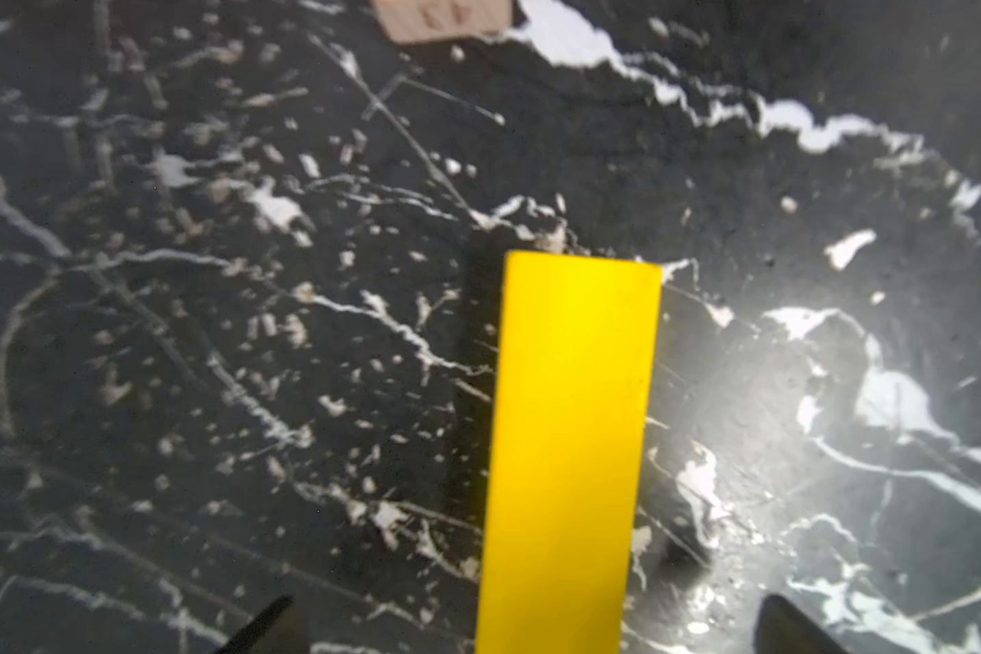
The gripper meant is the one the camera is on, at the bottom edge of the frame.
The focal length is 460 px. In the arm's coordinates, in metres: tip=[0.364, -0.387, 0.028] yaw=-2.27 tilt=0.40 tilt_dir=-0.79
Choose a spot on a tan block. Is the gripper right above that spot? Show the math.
Tan block: at (439, 3)
Spot straight below the gripper: (534, 620)
Offset right in the image ≈ -0.016 m
Offset up in the image ≈ 0.112 m
Image right, in the arm's axes = (cos(yaw), sin(yaw)) = (cos(-2.27), sin(-2.27)) = (-0.644, -0.765)
Image up, in the arm's axes = (-sin(yaw), cos(yaw)) = (0.765, -0.644)
Move = offset right × image right + offset up × image up = -0.016 × (-0.644, -0.765) + 0.112 × (0.765, -0.644) = (0.096, -0.060) m
Target = tip + move = (0.364, -0.387) + (0.096, -0.060) = (0.460, -0.447) m
Distance to move = √(0.096² + (-0.060)²) = 0.113 m
Lined up (within 0.02 m)? 0.113 ≥ 0.02, so no
